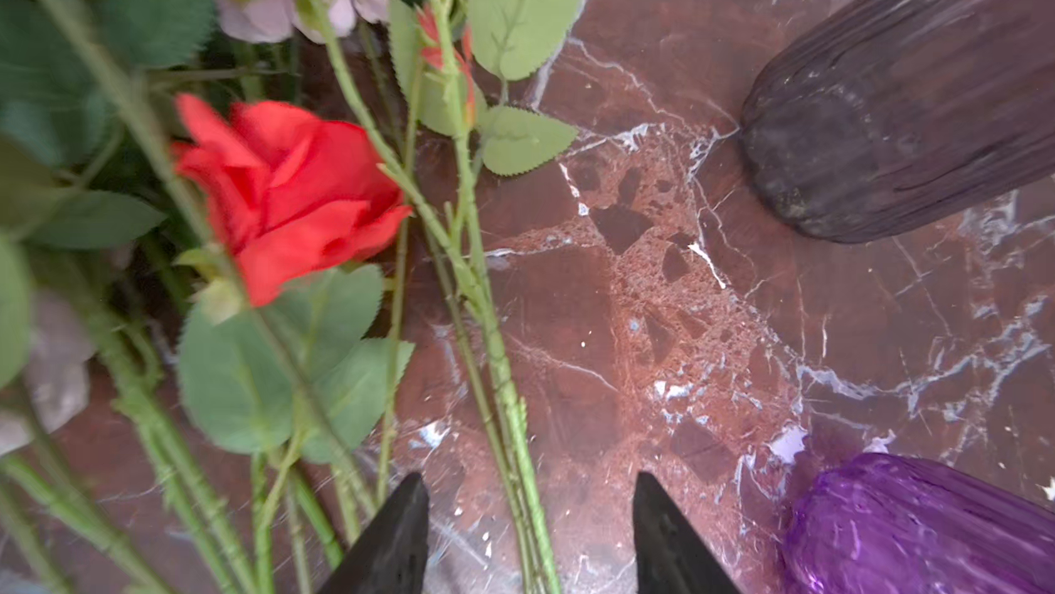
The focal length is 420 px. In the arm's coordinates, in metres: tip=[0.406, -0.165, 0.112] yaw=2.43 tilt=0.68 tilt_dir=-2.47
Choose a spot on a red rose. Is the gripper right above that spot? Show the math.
Red rose: pixel (295, 194)
Spot straight below the gripper: (492, 424)
Offset right in the picture: about -0.066 m
Offset up in the picture: about 0.074 m
Picture right, in the arm's axes = (cos(yaw), sin(yaw)) = (cos(2.43), sin(2.43)) = (-0.757, 0.653)
Picture up, in the arm's axes = (-sin(yaw), cos(yaw)) = (-0.653, -0.757)
Move = offset right * picture right + offset up * picture up = -0.066 * (-0.757, 0.653) + 0.074 * (-0.653, -0.757) = (0.002, -0.099) m
Goal = tip + move = (0.406, -0.165) + (0.002, -0.099) = (0.408, -0.264) m
Length of the move = sqrt(0.002^2 + (-0.099)^2) = 0.099 m
Lined up (within 0.02 m)? 0.099 >= 0.02, so no
